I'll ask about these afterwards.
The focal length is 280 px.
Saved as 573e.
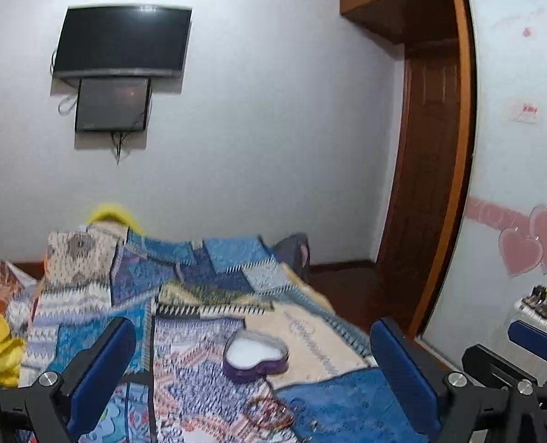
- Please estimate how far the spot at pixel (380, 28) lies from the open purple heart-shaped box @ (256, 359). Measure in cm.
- 239 centimetres.
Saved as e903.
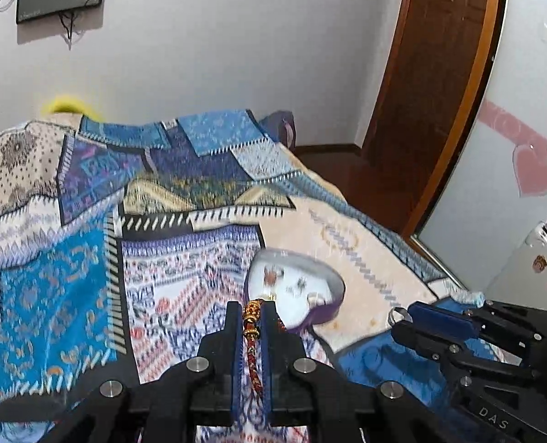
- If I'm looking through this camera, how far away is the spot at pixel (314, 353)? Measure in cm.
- 23 centimetres.
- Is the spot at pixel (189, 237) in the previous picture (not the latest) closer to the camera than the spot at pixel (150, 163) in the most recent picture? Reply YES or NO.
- NO.
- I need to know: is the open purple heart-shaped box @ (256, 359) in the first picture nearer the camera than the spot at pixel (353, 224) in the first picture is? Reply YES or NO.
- YES.
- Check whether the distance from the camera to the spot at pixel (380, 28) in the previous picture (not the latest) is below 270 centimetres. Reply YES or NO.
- YES.
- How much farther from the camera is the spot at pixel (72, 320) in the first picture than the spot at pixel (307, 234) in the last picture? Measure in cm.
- 11 centimetres.
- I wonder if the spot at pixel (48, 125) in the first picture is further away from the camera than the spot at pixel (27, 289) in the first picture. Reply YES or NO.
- YES.
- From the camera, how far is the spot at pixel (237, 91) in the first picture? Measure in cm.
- 154 centimetres.
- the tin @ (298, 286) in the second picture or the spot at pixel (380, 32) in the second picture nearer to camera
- The tin @ (298, 286) in the second picture.
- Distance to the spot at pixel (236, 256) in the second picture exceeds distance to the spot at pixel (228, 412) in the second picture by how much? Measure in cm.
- 25 centimetres.
